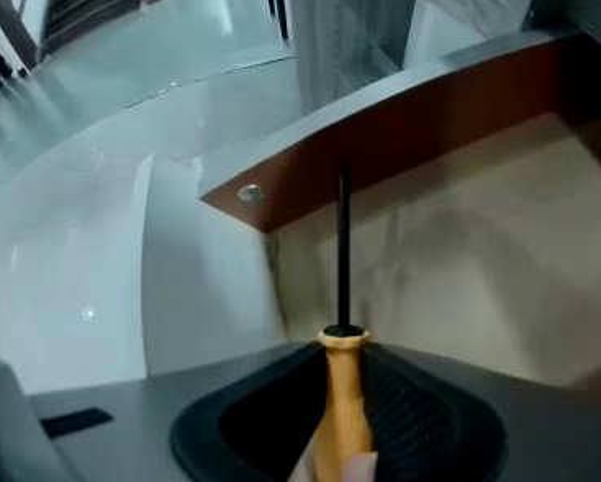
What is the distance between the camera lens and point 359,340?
101 millimetres

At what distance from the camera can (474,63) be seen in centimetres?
6.6

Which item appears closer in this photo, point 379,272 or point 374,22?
point 379,272

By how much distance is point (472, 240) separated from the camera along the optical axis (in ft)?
0.325

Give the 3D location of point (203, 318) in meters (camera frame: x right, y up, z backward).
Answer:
(-0.038, -0.030, -0.095)

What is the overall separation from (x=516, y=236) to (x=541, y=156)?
1.94 inches

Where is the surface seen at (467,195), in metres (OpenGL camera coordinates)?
(0.083, 0.022, -0.104)

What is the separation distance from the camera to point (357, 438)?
3.89 inches

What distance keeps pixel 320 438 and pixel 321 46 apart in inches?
30.46

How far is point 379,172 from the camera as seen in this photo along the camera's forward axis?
12.2 cm

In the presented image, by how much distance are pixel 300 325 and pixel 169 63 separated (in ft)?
3.531

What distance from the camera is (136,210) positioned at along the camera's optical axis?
9.0 centimetres

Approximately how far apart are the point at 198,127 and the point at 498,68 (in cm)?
92.8

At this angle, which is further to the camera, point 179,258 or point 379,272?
point 379,272

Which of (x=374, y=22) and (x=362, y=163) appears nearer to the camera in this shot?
(x=362, y=163)

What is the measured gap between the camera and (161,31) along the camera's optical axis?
98.8 centimetres

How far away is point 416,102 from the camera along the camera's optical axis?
3.27 inches

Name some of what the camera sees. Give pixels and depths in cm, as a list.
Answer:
- screwdriver [344, 379]: 10.1 cm
- open drawer [534, 256]: 8.2 cm
